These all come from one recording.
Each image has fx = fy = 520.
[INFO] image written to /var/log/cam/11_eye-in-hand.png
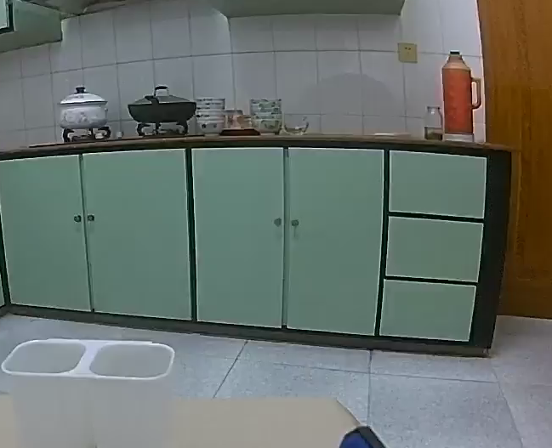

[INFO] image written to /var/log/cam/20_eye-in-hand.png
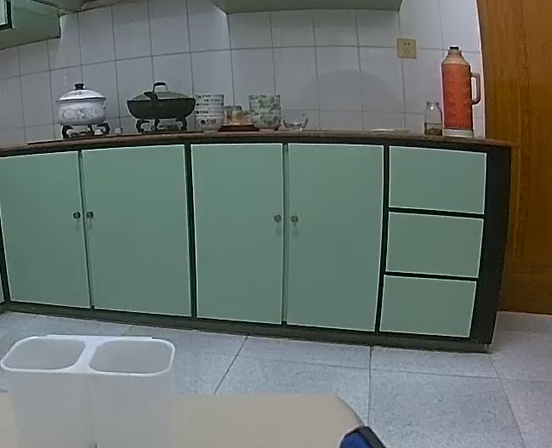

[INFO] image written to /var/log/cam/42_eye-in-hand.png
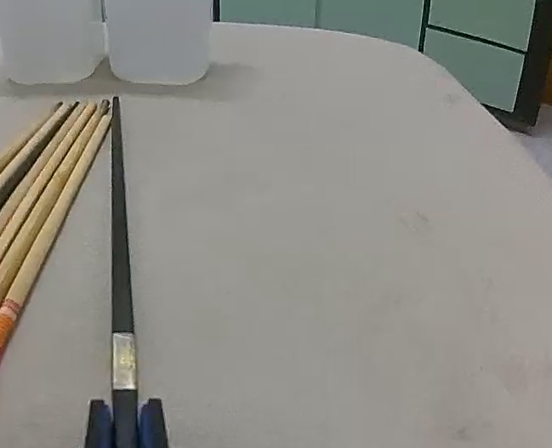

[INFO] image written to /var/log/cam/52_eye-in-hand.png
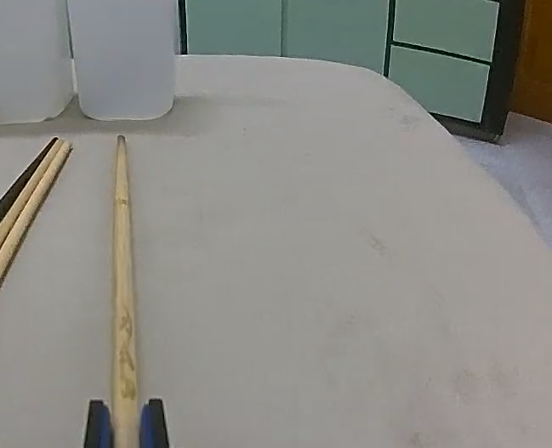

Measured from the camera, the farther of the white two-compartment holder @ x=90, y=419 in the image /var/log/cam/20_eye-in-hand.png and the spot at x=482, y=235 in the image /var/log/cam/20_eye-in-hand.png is the spot at x=482, y=235 in the image /var/log/cam/20_eye-in-hand.png.
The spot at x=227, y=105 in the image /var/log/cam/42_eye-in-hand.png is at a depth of 0.30 m.
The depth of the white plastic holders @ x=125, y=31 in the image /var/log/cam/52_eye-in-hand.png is 0.30 m.
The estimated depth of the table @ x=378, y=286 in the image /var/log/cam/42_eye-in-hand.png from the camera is 0.18 m.
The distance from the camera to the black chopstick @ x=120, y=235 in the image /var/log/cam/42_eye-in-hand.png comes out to 0.18 m.
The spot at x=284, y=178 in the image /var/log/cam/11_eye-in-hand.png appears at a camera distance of 1.89 m.
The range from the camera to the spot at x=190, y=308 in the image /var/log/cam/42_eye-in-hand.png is 0.16 m.
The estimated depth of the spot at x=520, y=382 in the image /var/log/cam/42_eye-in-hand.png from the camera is 0.15 m.
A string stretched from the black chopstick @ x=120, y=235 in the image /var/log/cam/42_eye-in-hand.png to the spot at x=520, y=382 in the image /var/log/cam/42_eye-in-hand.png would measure 0.15 m.
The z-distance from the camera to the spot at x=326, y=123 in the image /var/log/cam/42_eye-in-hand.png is 0.29 m.
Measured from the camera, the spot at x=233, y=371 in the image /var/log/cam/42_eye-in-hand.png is 0.15 m away.
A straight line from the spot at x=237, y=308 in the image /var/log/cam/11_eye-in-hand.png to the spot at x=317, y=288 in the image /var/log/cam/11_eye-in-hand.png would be 0.33 m long.
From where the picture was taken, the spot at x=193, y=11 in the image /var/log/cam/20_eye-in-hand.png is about 2.34 m away.
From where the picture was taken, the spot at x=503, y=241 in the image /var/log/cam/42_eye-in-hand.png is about 0.22 m away.
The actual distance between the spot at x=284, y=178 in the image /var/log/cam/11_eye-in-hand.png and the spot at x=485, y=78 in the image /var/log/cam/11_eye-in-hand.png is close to 1.12 m.
